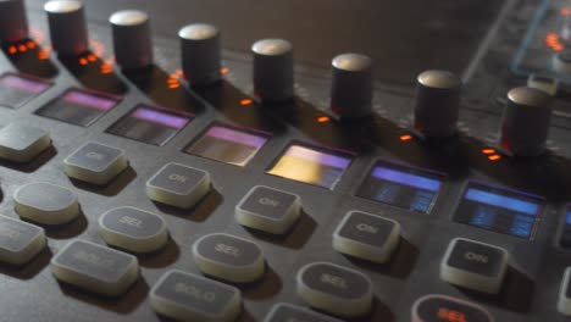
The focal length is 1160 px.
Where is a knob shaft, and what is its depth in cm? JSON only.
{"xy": [526, 122], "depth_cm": 25.1}
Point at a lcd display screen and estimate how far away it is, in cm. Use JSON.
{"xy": [402, 187], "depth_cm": 24.7}
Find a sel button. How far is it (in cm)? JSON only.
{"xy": [336, 289], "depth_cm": 21.3}
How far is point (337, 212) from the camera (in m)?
0.238
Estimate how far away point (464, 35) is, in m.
0.318
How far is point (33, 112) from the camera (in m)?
0.272
